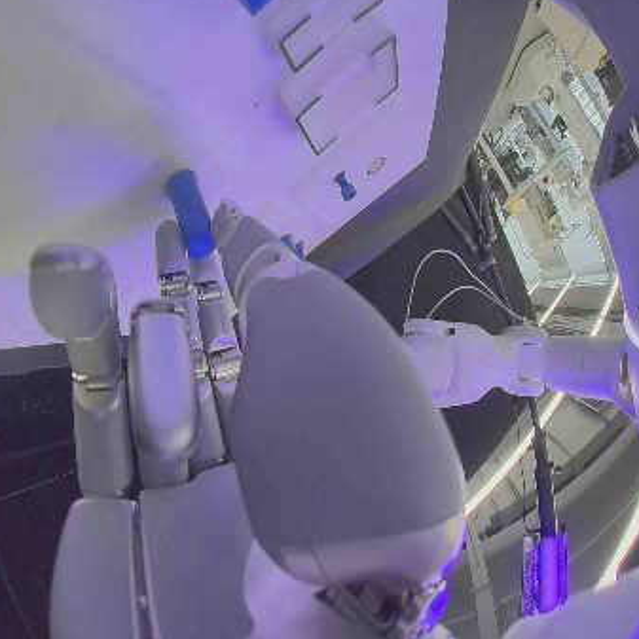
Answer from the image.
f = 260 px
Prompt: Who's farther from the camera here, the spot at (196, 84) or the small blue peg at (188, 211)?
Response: the small blue peg at (188, 211)

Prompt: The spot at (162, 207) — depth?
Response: 13.7 centimeters

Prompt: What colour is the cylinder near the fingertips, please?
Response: The cylinder is blue.

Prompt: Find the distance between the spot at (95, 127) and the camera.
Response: 7.0 centimeters

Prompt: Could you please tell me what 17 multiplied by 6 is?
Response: 17 multiplied by 6 is 102.

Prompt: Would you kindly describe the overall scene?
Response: A jointed robotic hand reaches toward a pale work surface that holds a cylinder and a few smaller items. Another robot arm is visible to the right, and behind it is an indoor space with a dark floor and bright strips of light. Much of the picture has a purplish tint.

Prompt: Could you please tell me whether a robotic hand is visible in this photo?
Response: Yes, it is.

